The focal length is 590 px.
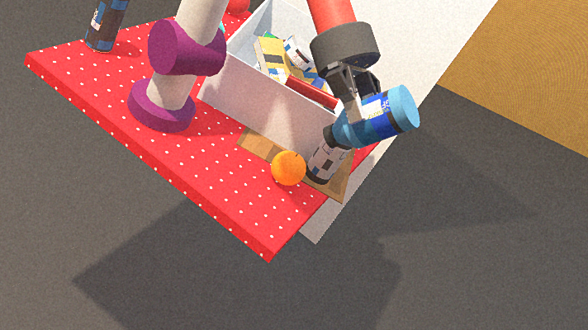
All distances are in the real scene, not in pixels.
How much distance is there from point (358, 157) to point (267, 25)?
43.1 centimetres

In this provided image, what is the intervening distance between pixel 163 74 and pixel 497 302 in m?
1.928

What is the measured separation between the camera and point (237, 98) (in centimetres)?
115.5

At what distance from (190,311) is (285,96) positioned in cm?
82.1

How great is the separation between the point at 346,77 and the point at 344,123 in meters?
0.057

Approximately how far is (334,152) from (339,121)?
369 millimetres

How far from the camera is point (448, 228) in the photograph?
2.668 meters

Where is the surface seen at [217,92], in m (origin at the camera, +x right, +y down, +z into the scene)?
(-0.149, -0.142, 1.158)

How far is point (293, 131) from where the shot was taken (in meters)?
1.166

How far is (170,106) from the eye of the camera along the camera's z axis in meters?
1.039

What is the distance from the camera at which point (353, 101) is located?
0.713 meters

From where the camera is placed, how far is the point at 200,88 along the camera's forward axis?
1.209 m

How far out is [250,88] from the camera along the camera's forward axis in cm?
113.8

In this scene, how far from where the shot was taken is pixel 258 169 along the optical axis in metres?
1.099

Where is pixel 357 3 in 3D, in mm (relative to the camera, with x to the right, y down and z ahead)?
(189, -483, 1758)

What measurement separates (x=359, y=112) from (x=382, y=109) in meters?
0.028

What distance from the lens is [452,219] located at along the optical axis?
2.754m

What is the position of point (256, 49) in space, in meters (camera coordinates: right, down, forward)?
(-0.084, -0.259, 1.315)
